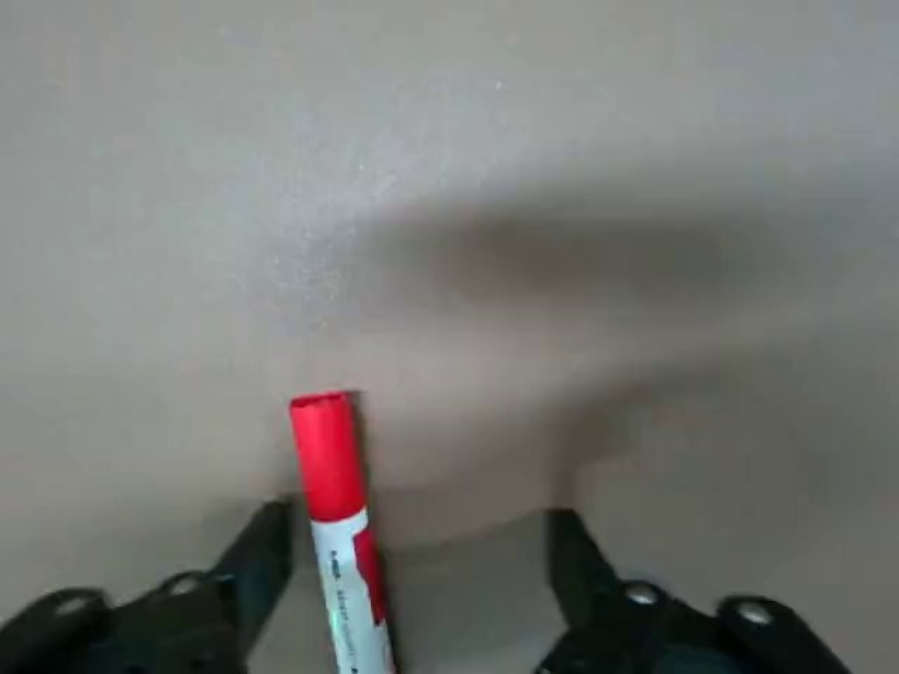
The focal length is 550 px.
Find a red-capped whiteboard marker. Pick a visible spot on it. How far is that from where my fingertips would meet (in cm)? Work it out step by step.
Where the fingertips would meet: pixel (423, 521), depth ≈ 15.6 cm
Red-capped whiteboard marker: pixel (319, 417), depth ≈ 12.9 cm
Ahead = object depth - fingertip depth = 12.9 - 15.6 = -2.7 cm
Right of the fingertips ≈ -2.3 cm
Down from the fingertips ≈ -3.3 cm
Straight-line distance = √(ahead² + right² + down²) = √((-2.7)² + (-2.3)² + (-3.3)²) = 4.8 cm
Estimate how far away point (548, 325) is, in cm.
13.2
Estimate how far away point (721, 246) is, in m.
0.125
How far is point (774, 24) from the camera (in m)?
0.116
